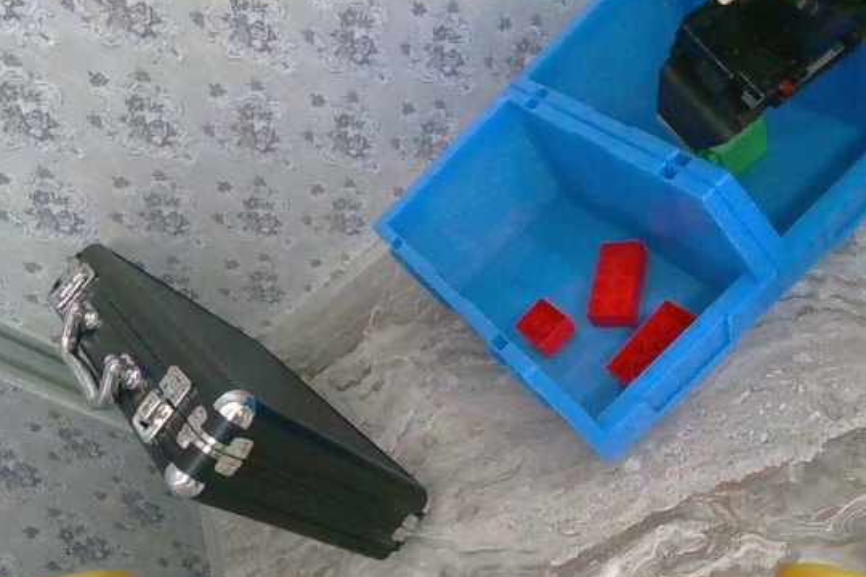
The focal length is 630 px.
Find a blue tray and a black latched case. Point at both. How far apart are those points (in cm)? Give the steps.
Blue tray: at (570, 165), depth ≈ 48.4 cm
Black latched case: at (242, 438), depth ≈ 33.1 cm
Gap in the image plane ≈ 28.0 cm
Depth gap = 48.4 − 33.1 = 15.3 cm
Distance = √(gap in the image plane² + depth gap²) = √(28.0² + 15.3²) = 31.9 cm
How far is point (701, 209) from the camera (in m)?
0.36
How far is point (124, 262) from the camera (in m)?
0.50
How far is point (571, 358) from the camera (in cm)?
47.7
